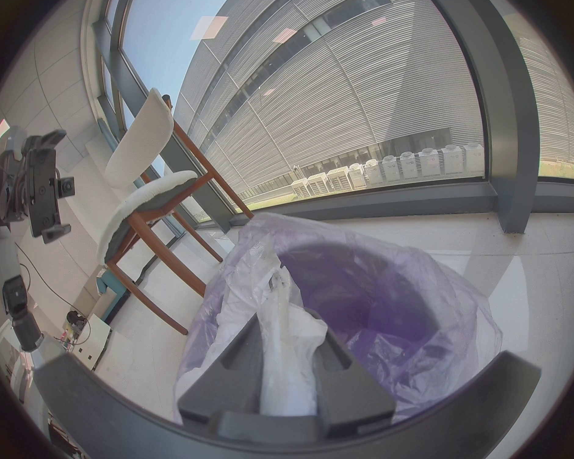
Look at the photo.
Query: Determine the additional camera distance of the spot at pixel <373, 185> over the spot at pixel <380, 232>. No need to be exact. Spell it out.
Result: seven centimetres
Query: How far into the scene is the spot at pixel <247, 195>, counting from the camera? No need to be exact. Spell it out.
Result: ninety-four centimetres
Query: how far apart the spot at pixel <380, 232> and the spot at pixel <161, 196>
No need to be exact. Spell it out.
Result: fifty-eight centimetres
